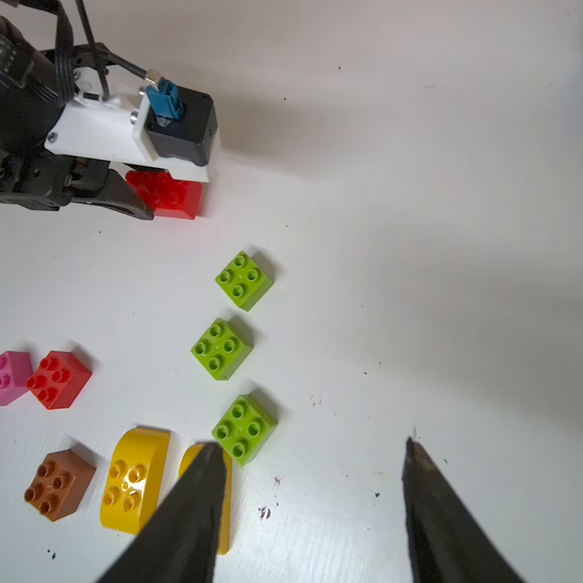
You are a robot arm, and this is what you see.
Question: Is the red square at (59, 378) narrow enough to be grasped by fingers that can open only to 1.8 centimeters?
A. No
B. Yes
Answer: A

Question: Would a 9 centimeters gap between the fingers be wide enough for the brown square at (62, 478)?
A. No
B. Yes
Answer: B

Question: Is the lime brick at (242, 279) too wide for gripper fingers that max out at 2 centimeters?
A. Yes
B. No
Answer: A

Question: In the frame, is the lime brick at (242, 279) to the right or to the left of the red square at (59, 378)?
A. right
B. left
Answer: A

Question: To bring the lime brick at (242, 279) to the brown square at (62, 478), should the robot move it toward the left or the right side of the image?
A. left
B. right
Answer: A

